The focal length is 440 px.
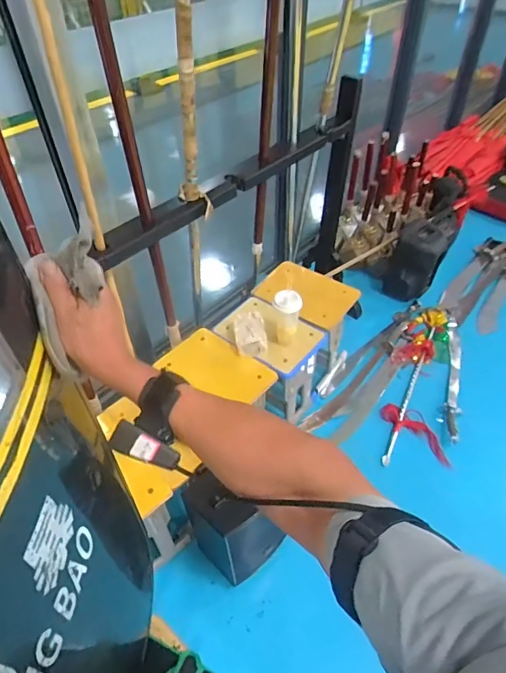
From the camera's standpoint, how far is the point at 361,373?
1.97 meters

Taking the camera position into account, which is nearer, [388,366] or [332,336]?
[332,336]

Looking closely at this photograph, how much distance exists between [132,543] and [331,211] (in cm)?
169.4

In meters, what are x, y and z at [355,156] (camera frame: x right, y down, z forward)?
(0.554, -0.969, 2.398)

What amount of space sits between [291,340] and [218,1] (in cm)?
126.6

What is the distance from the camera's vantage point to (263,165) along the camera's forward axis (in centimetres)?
143.7

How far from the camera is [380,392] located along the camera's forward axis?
189.9cm

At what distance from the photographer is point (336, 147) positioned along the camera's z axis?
1882 millimetres

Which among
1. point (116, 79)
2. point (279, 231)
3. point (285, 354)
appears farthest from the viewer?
point (279, 231)

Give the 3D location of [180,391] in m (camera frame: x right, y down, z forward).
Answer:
(-0.071, 0.054, 0.427)

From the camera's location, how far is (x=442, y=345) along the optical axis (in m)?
2.21

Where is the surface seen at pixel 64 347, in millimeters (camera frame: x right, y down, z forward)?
(-189, 11, 438)

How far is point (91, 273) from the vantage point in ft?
1.44

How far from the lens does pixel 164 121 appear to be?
1.83 metres

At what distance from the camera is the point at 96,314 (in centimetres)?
44.0

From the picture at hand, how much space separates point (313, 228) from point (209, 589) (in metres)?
1.53

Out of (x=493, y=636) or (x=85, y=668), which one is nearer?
(x=493, y=636)

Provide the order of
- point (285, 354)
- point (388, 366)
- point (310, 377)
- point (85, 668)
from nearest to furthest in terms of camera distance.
point (85, 668) → point (285, 354) → point (310, 377) → point (388, 366)

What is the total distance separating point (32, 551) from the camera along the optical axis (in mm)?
395

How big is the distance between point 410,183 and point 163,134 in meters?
1.52

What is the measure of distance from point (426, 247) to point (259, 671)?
1888mm

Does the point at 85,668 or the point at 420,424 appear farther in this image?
the point at 420,424

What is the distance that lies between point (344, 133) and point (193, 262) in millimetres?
872
